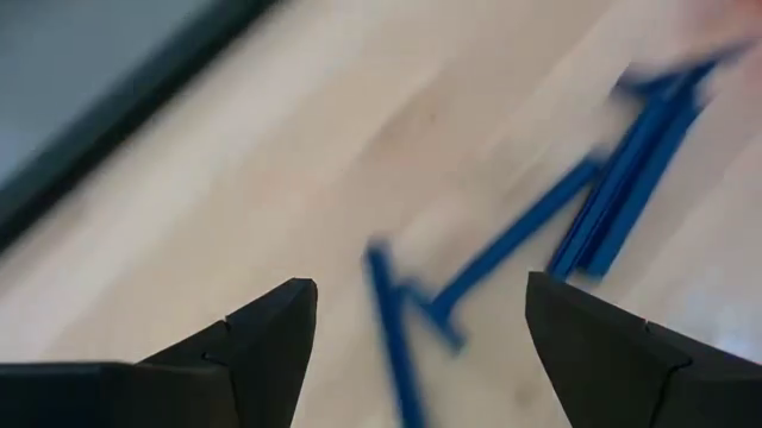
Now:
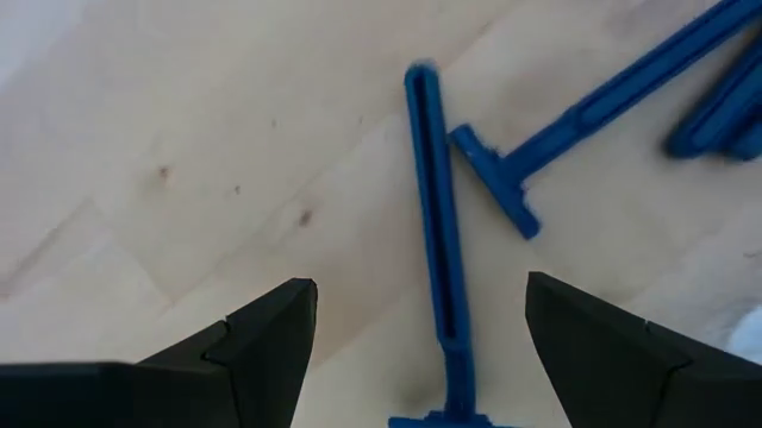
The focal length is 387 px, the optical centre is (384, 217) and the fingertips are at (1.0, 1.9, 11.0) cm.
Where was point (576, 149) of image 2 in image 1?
[485, 280]
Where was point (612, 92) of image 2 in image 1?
[502, 241]
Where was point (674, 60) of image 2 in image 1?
[542, 213]
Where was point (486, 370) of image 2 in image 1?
out of view
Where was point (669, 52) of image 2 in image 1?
[538, 209]
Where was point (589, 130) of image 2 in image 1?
[491, 266]
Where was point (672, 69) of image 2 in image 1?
[541, 219]
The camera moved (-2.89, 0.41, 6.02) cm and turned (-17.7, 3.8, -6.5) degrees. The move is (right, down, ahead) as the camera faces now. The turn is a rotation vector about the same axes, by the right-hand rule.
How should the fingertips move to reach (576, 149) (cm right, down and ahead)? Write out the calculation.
In image 1: (485, 280)
Lens distortion: small
With the camera's turn undone = (485, 280) rotated by (17.7, -3.8, 6.5) degrees = (457, 169)
Disparity in x = 457 − 576 = -119 px
Pixels from centre = 457 − 384 = 73 px
Depth = (focal length × move right − pixels from centre × move ahead) ÷ disparity = (387 × (-2.89) − 73 × 6.02) ÷ (-119) = (-1118.43 − 439.46) ÷ (-119) = -1557.89 ÷ (-119) = 13.1 cm
Right of the camera = (x − centre x) × depth ÷ focal length = (576 − 384) × 13.1 ÷ 387 = 6.5 cm
Down from the camera = (y − centre y) × depth ÷ focal length = (149 − 217) × 13.1 ÷ 387 = -2.3 cm
Offset = (right, down, depth) − fingertips = (6.5, -2.3, 13.1) − (1.0, 1.9, 11.0) = (5.5, -4.2, 2.1) cm
Would the fingertips close on that exact spot? no
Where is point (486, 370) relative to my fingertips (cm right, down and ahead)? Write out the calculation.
In image 1: out of view, so can't triangulate
Depth ≈ 12.6 cm
Right of the camera = (x − centre x) × depth ÷ focal length = (486 − 384) × 12.6 ÷ 387 = 3.3 cm
Down from the camera = (y − centre y) × depth ÷ focal length = (370 − 217) × 12.6 ÷ 387 = 5.0 cm
Offset = (right, down, depth) − fingertips = (3.3, 5.0, 12.6) − (1.0, 1.9, 11.0) = (2.3, 3.1, 1.6) cm
Would the fingertips close on that exact spot? no
